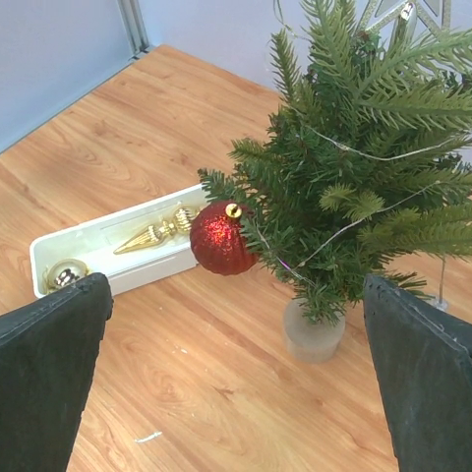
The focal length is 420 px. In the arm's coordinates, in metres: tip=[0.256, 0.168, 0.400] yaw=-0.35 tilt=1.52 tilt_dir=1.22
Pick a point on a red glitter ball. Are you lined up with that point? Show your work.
Red glitter ball: at (224, 256)
Where the gripper would land if it went straight down: (258, 460)
Error right in the picture ≈ -0.018 m
Error up in the picture ≈ 0.095 m
Picture right, in the arm's axes = (cos(yaw), sin(yaw)) = (cos(-0.35), sin(-0.35)) = (0.939, -0.343)
Picture up, in the arm's axes = (-sin(yaw), cos(yaw)) = (0.343, 0.939)
Move = error right · picture right + error up · picture up = -0.018 · (0.939, -0.343) + 0.095 · (0.343, 0.939) = (0.016, 0.095) m
Goal = tip + move = (0.256, 0.168) + (0.016, 0.095) = (0.272, 0.263) m
Distance to move = √(0.016² + 0.095²) = 0.096 m
Lined up (within 0.02 m)? 0.096 ≥ 0.02, so no
